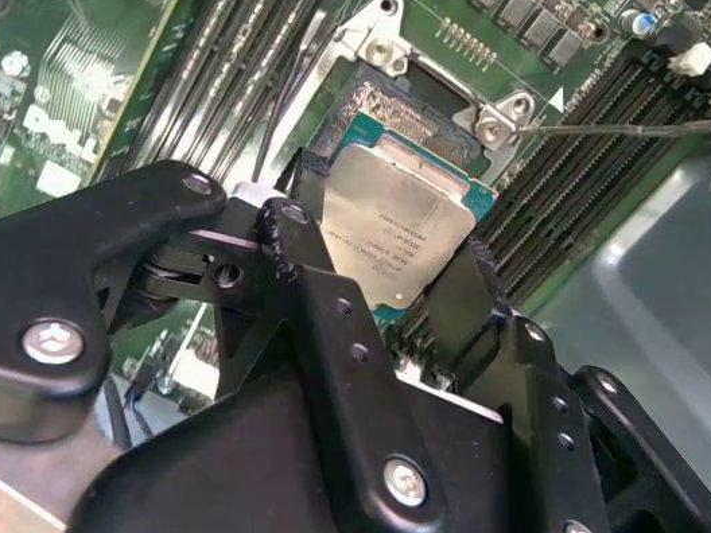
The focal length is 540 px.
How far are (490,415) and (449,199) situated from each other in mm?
67

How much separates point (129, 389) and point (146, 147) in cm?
10.7

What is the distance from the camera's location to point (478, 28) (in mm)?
172

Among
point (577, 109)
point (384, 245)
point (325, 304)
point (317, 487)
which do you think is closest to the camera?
point (317, 487)

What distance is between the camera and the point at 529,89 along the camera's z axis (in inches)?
7.15

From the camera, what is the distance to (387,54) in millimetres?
170

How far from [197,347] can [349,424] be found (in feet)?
0.588

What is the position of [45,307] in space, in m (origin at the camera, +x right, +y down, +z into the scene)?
(-0.038, 0.005, 0.065)

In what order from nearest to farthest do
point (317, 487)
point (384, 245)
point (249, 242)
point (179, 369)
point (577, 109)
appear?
1. point (317, 487)
2. point (249, 242)
3. point (384, 245)
4. point (577, 109)
5. point (179, 369)

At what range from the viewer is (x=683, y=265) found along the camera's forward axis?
180 millimetres

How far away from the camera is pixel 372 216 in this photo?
148 mm

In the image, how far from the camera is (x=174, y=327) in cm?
22.8

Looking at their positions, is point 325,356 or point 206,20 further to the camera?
point 206,20

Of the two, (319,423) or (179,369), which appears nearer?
(319,423)

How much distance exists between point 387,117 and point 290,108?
0.110 ft

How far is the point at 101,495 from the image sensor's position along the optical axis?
54mm

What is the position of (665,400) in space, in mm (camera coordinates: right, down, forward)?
(92, 40, 158)

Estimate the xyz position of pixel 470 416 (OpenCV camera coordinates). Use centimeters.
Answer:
(2.0, 2.6, 9.2)

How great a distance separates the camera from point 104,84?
7.04 inches

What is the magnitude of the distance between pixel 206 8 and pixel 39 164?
0.283 feet

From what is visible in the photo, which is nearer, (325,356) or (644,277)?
(325,356)

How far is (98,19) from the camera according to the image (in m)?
0.169

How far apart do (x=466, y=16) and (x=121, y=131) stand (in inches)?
4.53
